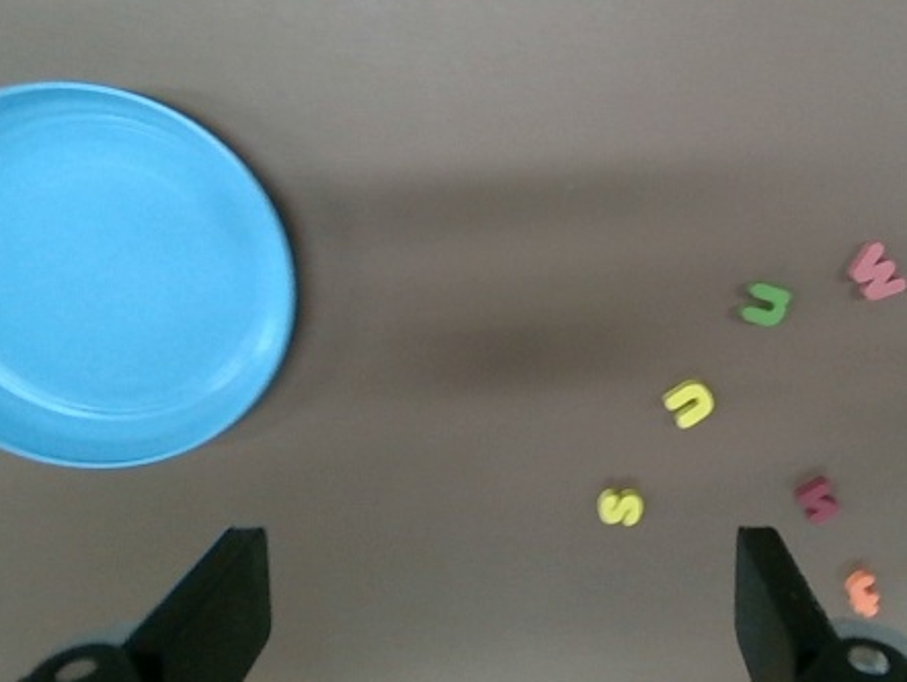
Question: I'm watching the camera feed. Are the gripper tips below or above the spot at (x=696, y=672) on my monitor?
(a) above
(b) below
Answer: a

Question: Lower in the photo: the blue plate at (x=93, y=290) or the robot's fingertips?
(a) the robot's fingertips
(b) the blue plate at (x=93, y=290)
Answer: a

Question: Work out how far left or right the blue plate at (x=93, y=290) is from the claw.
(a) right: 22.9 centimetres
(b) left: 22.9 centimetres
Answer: b

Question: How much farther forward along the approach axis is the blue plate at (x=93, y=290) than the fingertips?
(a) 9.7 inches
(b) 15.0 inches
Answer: a

